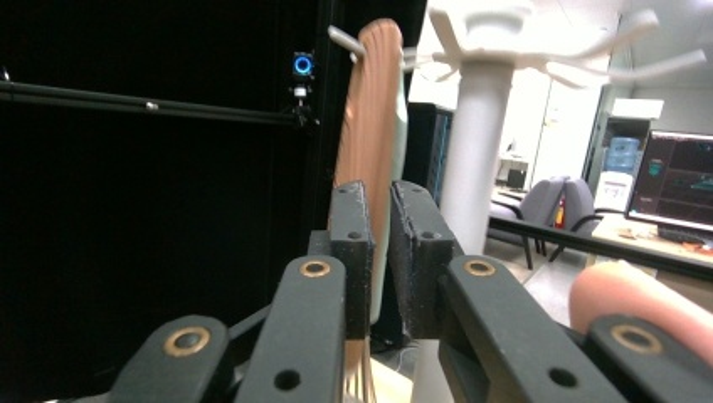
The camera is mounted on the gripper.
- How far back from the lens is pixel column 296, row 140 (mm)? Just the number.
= 1416
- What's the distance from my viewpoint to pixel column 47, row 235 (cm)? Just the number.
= 89.8
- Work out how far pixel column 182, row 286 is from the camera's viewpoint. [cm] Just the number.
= 120.3
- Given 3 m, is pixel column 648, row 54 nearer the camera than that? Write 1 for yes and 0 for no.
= 0
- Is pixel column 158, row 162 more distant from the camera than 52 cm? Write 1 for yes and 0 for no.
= 1
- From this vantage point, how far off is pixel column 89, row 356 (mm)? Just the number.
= 1037
